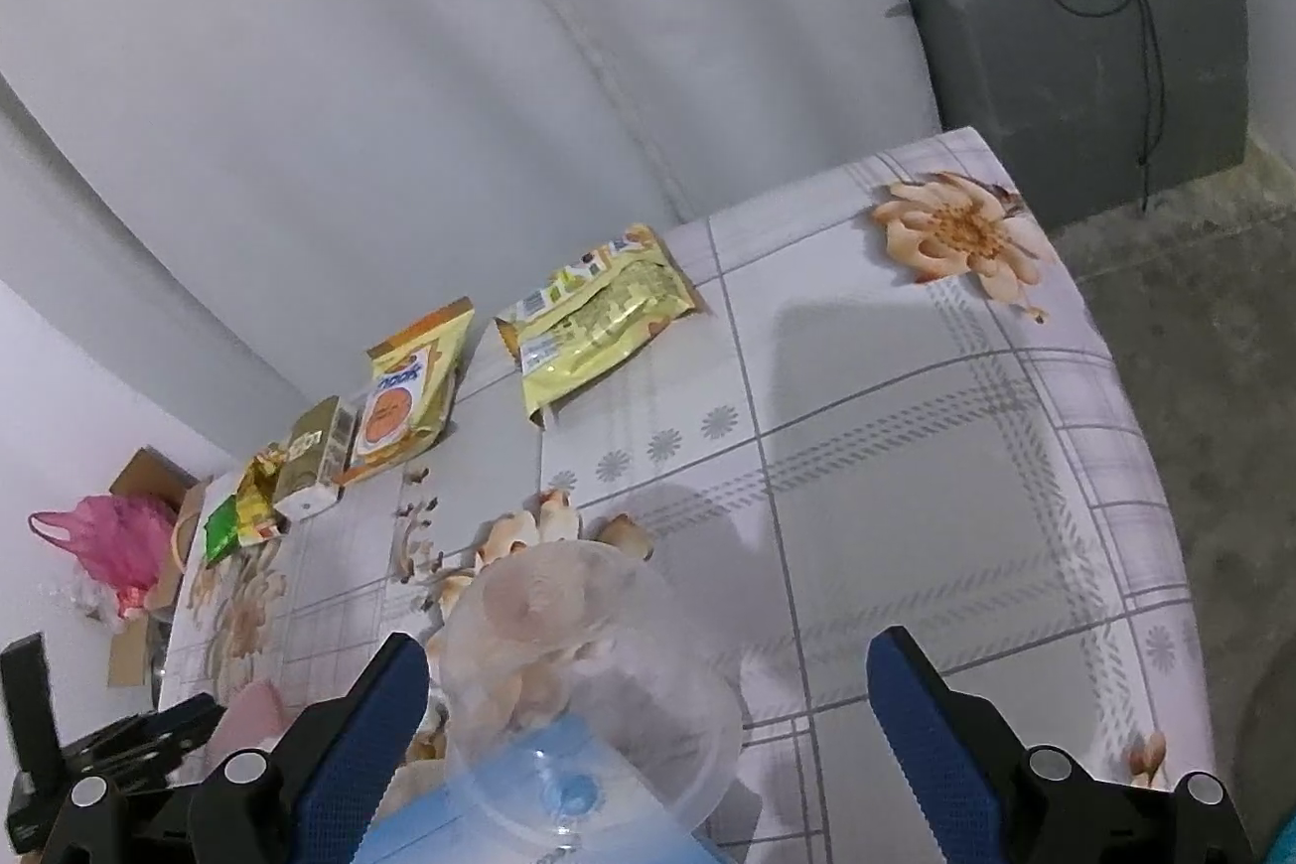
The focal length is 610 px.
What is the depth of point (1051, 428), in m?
0.167
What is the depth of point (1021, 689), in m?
0.135
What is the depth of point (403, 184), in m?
0.748
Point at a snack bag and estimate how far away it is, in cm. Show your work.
Pixel: (625, 291)
Opposite edges: (519, 365), (670, 260)
Apparent span = sqrt((670 - 519)^2 + (365 - 260)^2) = 184 px
Physical span: about 8.4 cm
Distance = focal length * physical span / apparent span = 610 * 8.4 / 184 = 27.8 cm
